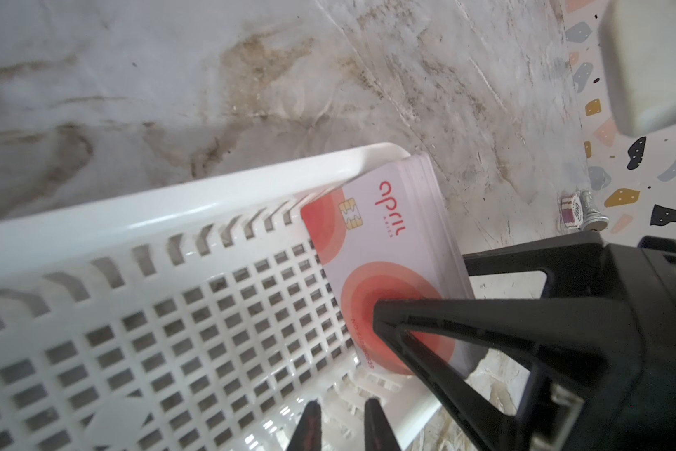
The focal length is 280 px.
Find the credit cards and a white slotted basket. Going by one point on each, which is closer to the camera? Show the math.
Credit cards: pixel (384, 257), depth ≈ 11.5 cm
White slotted basket: pixel (157, 215), depth ≈ 7.1 cm
Depths: 7.1 < 11.5
Closer: white slotted basket
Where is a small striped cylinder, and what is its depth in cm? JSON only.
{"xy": [569, 212], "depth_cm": 33.3}
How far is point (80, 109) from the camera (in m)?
0.09
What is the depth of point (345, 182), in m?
0.11
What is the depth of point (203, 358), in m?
0.11
